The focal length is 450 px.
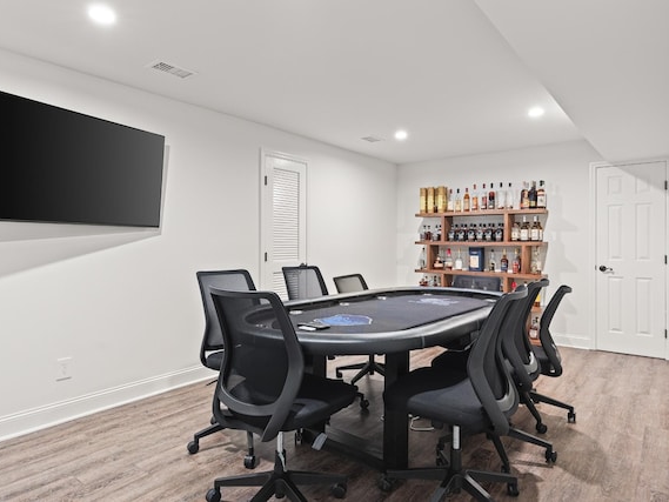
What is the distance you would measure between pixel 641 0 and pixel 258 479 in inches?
103

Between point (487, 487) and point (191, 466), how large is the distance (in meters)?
1.56

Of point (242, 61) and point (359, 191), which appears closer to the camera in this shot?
point (242, 61)

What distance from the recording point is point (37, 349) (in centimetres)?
297

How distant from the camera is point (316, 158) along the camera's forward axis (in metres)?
5.28

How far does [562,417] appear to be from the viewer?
3167 mm

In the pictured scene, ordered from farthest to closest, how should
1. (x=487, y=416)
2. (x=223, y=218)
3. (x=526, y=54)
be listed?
(x=223, y=218)
(x=526, y=54)
(x=487, y=416)

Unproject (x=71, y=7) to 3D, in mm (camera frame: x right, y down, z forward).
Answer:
(-1373, -1269, 2333)

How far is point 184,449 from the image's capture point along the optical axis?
8.65 feet

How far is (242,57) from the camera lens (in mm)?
2950

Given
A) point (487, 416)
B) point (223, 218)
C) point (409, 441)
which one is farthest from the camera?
point (223, 218)

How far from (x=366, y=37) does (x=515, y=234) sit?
3.68 meters

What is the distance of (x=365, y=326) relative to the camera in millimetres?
2222

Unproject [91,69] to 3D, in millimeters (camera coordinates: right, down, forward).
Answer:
(-1712, -1273, 3148)

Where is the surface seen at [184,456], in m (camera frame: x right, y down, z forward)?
(-0.86, 1.17, 2.55)

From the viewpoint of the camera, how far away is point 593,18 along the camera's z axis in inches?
76.5

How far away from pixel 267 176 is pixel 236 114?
2.28 ft

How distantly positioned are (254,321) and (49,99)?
7.06 ft

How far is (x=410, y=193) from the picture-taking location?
6585 mm

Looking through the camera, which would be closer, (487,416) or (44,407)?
(487,416)

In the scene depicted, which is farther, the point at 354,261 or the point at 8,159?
the point at 354,261

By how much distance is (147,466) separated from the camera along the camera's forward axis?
245cm

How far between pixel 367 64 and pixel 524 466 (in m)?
2.63
